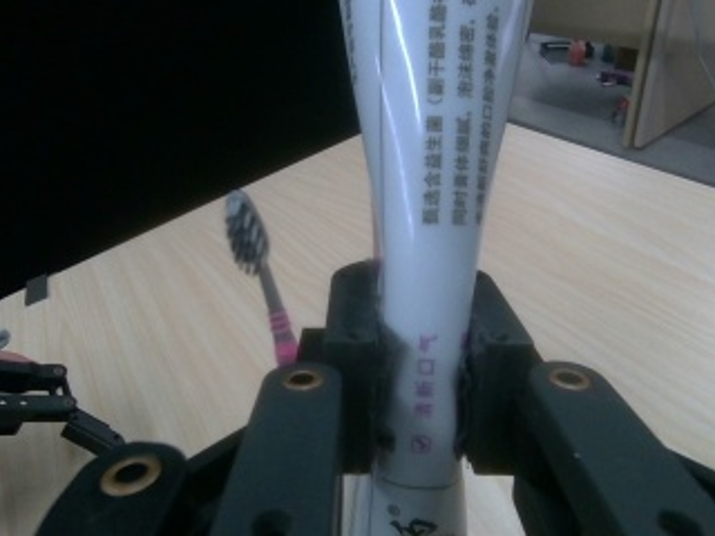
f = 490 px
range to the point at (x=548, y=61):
88 inches
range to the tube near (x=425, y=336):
3 inches
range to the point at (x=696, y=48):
54 inches
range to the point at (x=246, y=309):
16 inches
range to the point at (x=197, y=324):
16 inches
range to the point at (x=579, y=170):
19 inches
